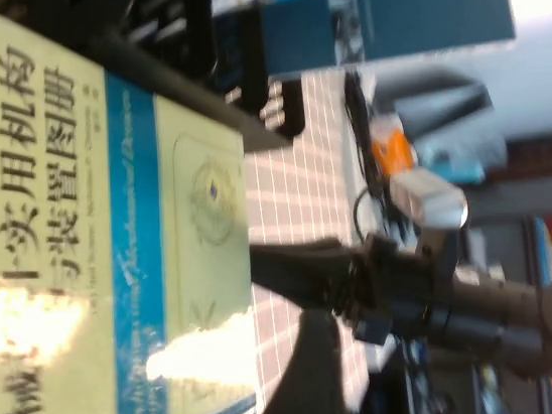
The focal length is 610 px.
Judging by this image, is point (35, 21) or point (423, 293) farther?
point (423, 293)

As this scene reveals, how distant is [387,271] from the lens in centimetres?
40.1

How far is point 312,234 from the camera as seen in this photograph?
833 mm

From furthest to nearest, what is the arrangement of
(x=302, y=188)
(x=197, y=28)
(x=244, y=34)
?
1. (x=302, y=188)
2. (x=244, y=34)
3. (x=197, y=28)

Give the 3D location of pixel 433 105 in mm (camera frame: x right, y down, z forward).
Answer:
(425, -275, 1654)

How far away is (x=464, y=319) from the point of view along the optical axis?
39.7cm

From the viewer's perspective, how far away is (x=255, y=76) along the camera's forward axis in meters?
0.430

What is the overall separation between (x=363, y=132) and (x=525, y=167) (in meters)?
1.097

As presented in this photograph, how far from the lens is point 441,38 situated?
0.438m

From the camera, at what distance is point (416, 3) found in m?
0.443

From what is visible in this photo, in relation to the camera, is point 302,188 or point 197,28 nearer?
point 197,28

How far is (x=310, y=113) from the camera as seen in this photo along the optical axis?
92.6 cm

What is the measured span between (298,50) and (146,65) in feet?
0.635

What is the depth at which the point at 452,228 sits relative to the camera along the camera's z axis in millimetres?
369

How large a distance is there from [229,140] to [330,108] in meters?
0.674

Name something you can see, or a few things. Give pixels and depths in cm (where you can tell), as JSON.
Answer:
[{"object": "book", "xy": [49, 260]}, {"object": "stand", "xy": [150, 8], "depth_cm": 34.2}]

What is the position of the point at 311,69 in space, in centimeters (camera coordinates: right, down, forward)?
(2.7, -10.4, 46.0)

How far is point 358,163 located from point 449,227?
84.0 cm
